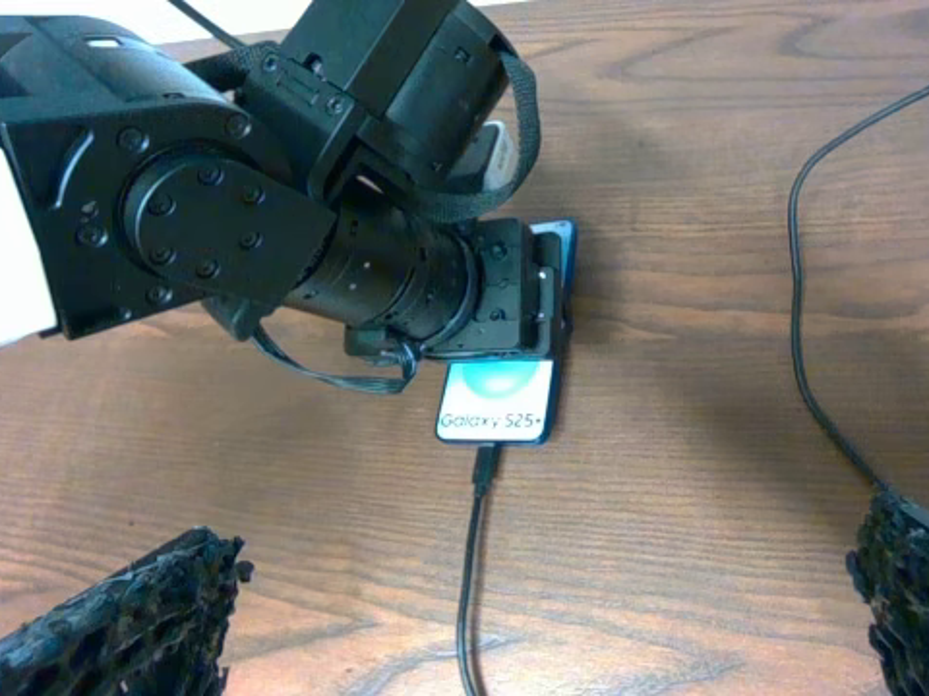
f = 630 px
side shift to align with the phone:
15 mm left.
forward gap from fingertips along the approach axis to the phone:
267 mm.
